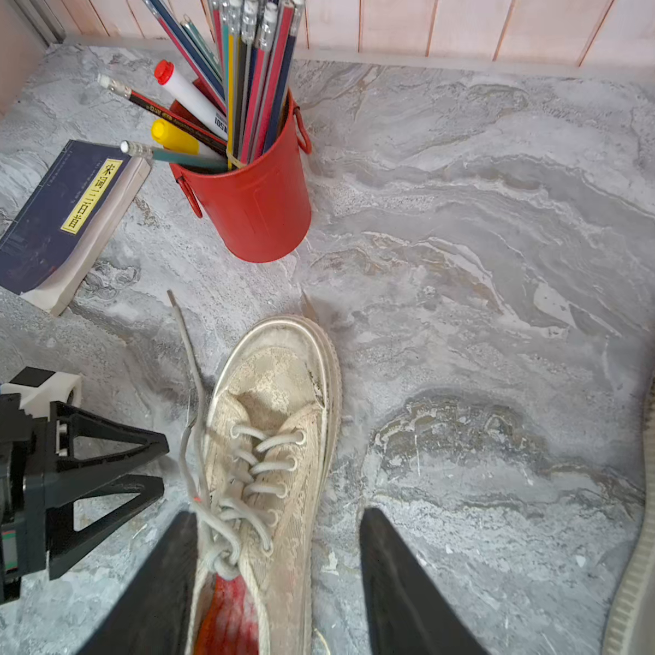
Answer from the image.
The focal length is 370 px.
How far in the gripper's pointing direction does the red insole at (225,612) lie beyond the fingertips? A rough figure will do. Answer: About 6 centimeters.
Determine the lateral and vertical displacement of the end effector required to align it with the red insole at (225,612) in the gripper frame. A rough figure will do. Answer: 3 centimeters to the left, 15 centimeters down.
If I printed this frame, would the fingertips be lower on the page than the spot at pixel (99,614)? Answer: No.
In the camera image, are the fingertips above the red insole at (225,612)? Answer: Yes.
